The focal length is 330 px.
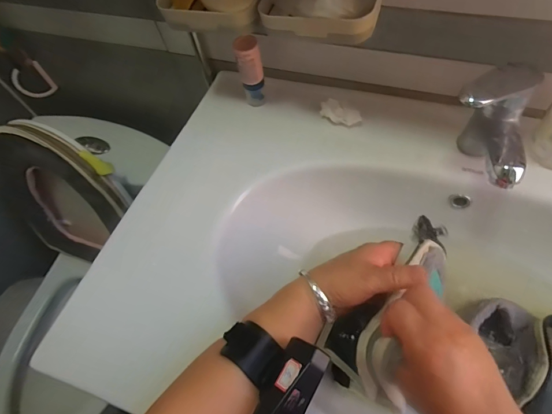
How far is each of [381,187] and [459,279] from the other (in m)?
0.168

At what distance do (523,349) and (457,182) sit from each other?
22.1cm

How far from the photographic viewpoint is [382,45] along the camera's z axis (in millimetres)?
442

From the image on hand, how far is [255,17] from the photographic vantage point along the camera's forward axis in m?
0.364

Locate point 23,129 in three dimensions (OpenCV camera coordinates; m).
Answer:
(-0.452, -0.141, 0.615)

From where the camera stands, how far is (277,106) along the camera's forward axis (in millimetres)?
531

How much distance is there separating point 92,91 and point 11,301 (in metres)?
0.649

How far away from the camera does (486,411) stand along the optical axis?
0.238 m

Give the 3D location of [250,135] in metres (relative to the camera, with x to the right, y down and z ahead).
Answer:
(-0.038, -0.111, 0.506)

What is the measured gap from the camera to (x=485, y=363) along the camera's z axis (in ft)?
0.849

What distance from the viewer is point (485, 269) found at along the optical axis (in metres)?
0.461

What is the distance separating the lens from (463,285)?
0.465 metres

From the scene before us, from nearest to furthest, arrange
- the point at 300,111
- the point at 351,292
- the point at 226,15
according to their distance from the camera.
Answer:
the point at 351,292 → the point at 226,15 → the point at 300,111

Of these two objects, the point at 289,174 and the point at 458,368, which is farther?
the point at 289,174

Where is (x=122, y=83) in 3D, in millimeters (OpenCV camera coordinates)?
(-339, -275, 737)

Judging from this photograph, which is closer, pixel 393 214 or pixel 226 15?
pixel 226 15

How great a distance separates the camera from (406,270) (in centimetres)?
30.1

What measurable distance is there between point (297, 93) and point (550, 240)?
41.3 centimetres

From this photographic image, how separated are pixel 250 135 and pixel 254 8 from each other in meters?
0.186

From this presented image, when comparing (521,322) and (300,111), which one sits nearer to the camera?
(521,322)

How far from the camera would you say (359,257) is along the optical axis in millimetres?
326

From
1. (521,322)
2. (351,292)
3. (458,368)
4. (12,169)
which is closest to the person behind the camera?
(458,368)

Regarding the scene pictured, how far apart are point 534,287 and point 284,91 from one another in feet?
1.482
